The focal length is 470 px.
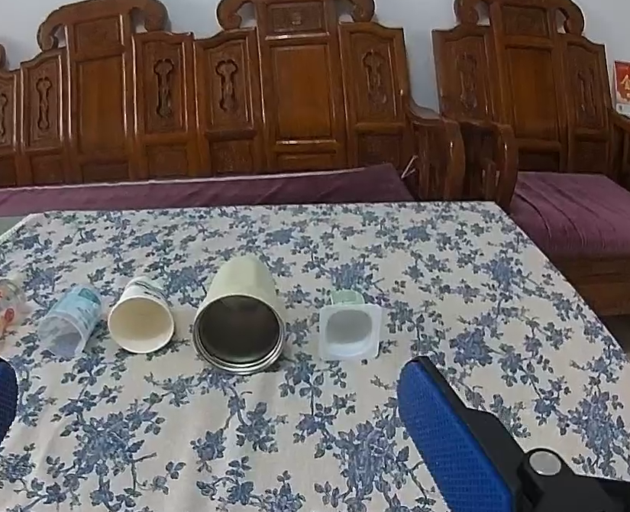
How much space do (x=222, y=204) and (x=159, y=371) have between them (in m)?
0.826

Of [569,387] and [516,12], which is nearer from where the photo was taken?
[569,387]

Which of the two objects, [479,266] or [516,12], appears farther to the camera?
[516,12]

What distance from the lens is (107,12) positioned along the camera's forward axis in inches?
54.05

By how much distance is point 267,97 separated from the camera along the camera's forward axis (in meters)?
1.464

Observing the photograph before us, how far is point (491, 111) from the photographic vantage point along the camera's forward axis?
145.0 cm

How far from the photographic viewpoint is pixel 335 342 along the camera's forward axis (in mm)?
480

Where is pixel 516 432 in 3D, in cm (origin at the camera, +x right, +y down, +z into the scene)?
(19.1, 15.8, 38.2)

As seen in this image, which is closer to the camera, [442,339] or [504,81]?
[442,339]

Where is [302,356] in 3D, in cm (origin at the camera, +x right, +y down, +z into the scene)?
(-1.2, 10.6, 49.3)

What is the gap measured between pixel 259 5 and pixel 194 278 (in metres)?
1.129

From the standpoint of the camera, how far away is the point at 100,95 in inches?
57.53

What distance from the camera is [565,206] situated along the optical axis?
43.70 inches

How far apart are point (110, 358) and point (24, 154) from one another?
4.679ft

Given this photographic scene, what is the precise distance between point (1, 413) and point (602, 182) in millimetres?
1645

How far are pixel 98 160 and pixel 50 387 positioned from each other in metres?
1.273

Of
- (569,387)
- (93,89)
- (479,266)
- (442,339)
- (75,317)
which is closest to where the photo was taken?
(569,387)

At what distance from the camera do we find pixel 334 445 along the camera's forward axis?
0.382 m

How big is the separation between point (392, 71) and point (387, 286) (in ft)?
3.424

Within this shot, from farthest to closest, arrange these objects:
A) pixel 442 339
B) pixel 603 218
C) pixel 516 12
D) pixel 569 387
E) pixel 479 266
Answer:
pixel 516 12
pixel 603 218
pixel 479 266
pixel 442 339
pixel 569 387

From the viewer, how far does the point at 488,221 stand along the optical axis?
823 mm

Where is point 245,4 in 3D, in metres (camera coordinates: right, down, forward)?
(-0.198, -0.833, 1.398)

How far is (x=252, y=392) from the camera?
44.0cm
